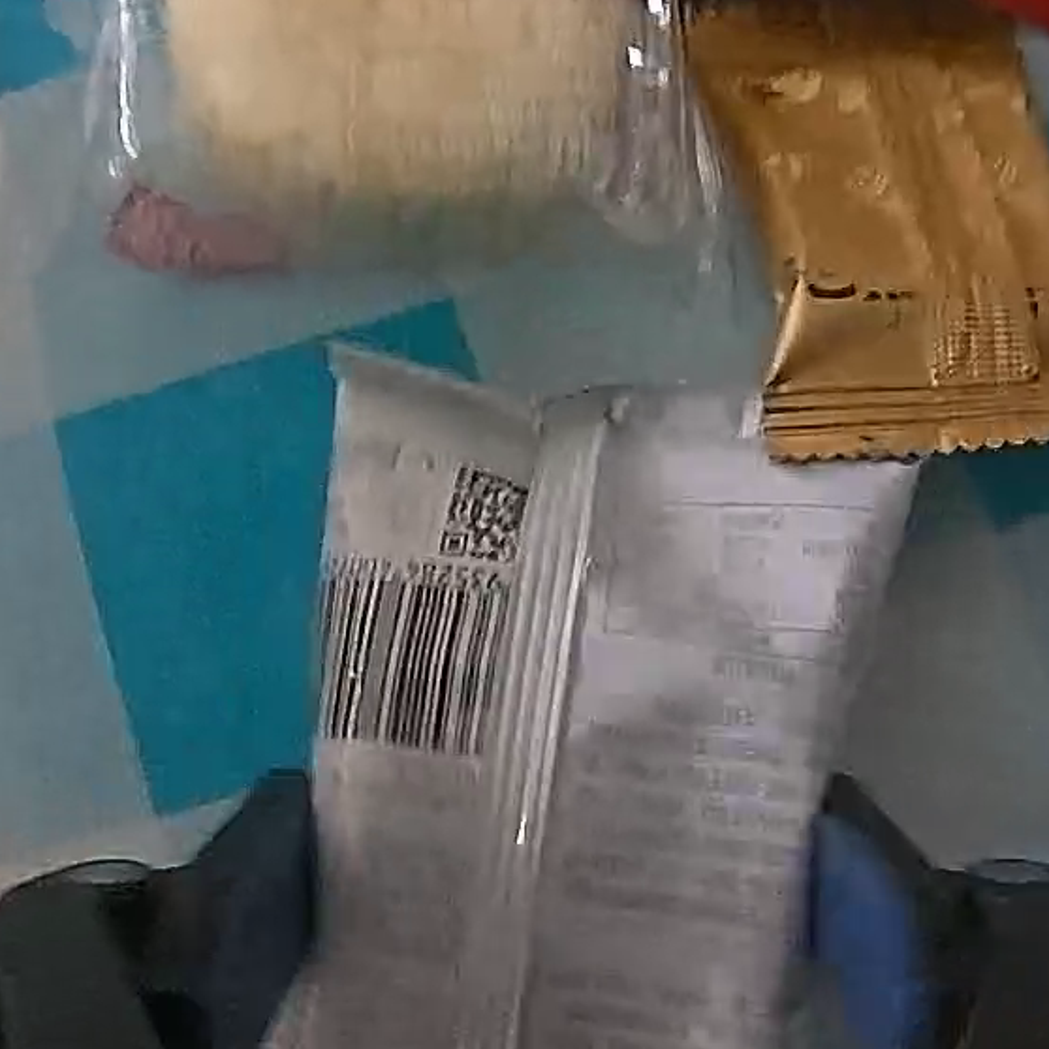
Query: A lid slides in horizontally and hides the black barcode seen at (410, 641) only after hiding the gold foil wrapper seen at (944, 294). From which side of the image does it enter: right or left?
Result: right
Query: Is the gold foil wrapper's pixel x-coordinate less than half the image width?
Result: no
